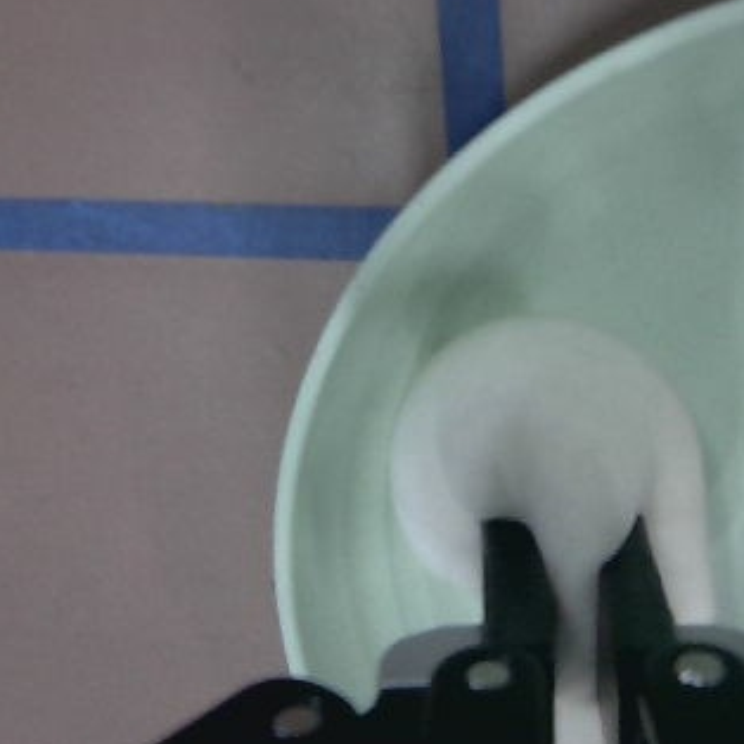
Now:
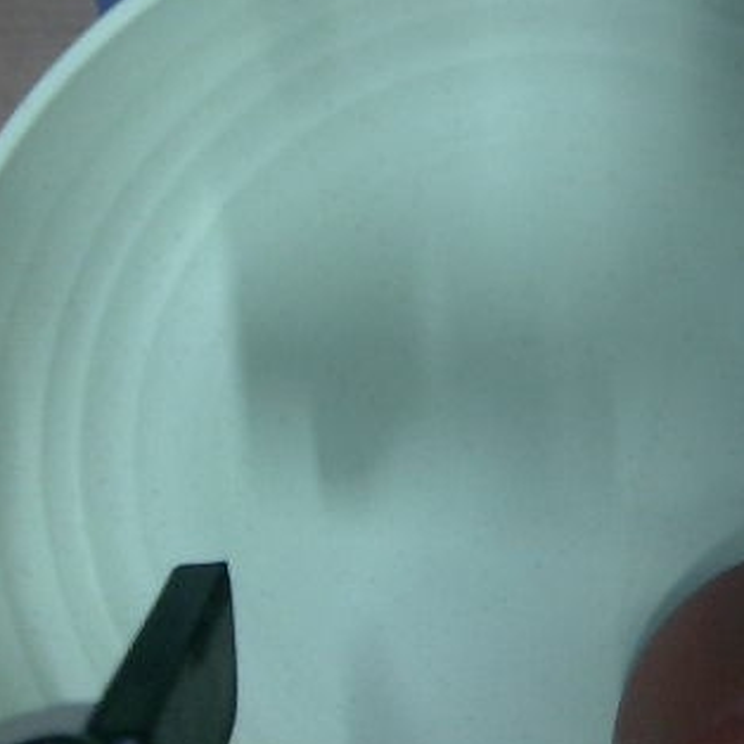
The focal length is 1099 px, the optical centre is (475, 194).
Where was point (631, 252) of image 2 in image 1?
out of view
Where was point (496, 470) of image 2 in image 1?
out of view
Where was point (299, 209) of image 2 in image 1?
[648, 273]
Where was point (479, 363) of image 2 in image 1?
out of view
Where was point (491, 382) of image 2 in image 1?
out of view
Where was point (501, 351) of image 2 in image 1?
out of view
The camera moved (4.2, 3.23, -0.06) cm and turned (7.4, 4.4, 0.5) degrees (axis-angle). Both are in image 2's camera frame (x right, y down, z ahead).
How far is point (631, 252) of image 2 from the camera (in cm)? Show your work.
Match in image 1: out of view, so can't triangulate
Depth by eye ≈ 17.1 cm
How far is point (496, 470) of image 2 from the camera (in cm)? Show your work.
Match in image 1: out of view, so can't triangulate
Depth by eye ≈ 17.9 cm
